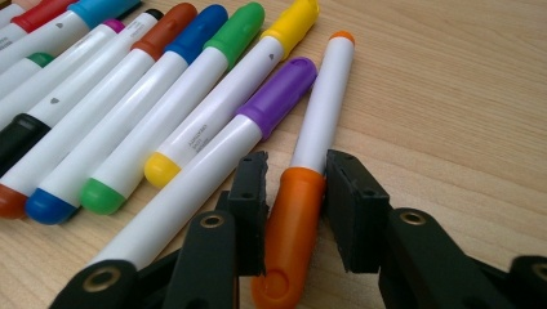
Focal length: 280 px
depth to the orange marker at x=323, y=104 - 0.11 metres
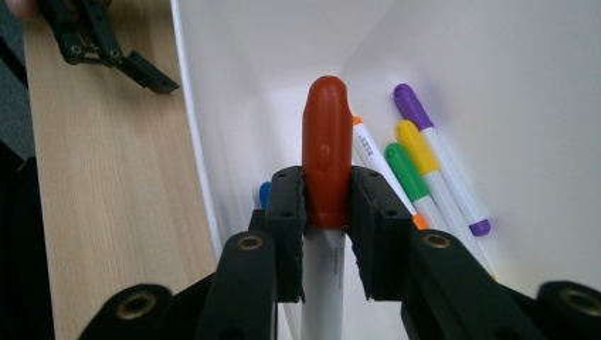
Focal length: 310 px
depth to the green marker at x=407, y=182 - 0.22 metres
